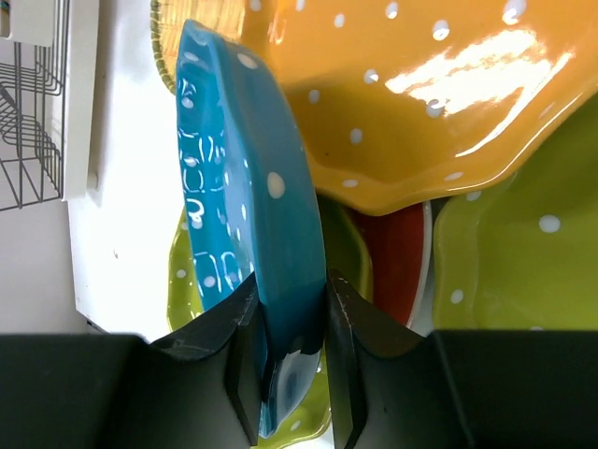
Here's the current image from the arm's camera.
Please determine how far apart the orange dotted bowl near (402, 103) and the point near (397, 271) are.
around 0.079 m
What is the distance between the camera and pixel (392, 60)?
around 0.160 m
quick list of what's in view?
dotted dishes, wire rack, white surface, black gripper fingers
which one is more distant the orange dotted bowl near (402, 103) or pixel (415, 434)
the orange dotted bowl near (402, 103)
Pick the nearer of the point near (397, 271) and pixel (524, 138).
pixel (524, 138)
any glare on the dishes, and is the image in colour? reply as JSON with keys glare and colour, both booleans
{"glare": true, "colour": true}
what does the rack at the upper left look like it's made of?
It looks like metal wire.
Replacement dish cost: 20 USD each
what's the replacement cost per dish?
Each replacement dish costs 20 USD.
